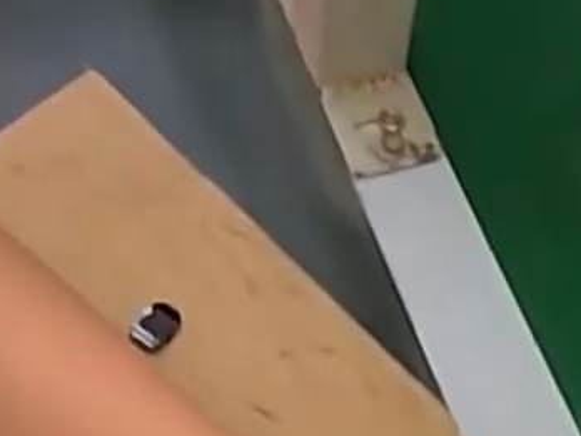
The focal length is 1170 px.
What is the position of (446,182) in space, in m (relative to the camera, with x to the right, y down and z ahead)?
(0.061, -0.014, 0.462)

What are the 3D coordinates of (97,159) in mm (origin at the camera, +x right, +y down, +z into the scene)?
(-75, -23, 454)

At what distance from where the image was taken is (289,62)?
479 millimetres

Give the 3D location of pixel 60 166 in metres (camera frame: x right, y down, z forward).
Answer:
(-0.090, -0.020, 0.455)

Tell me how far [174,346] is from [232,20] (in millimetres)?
155

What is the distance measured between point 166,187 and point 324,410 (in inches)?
4.11

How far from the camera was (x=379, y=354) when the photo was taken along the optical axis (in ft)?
1.366

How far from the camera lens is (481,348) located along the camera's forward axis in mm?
480

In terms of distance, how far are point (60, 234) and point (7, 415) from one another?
10.8 cm

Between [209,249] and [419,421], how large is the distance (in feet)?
0.318

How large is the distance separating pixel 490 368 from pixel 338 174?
0.103 m

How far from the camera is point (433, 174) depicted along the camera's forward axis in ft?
1.514

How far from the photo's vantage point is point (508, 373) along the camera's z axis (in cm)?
48.1

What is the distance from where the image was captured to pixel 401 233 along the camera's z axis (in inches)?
18.30

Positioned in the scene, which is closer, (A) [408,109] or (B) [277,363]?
(B) [277,363]

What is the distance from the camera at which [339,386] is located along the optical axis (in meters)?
0.412

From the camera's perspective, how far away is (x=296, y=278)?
1.405 ft

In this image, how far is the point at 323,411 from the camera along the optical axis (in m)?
0.406

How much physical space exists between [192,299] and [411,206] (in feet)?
0.314
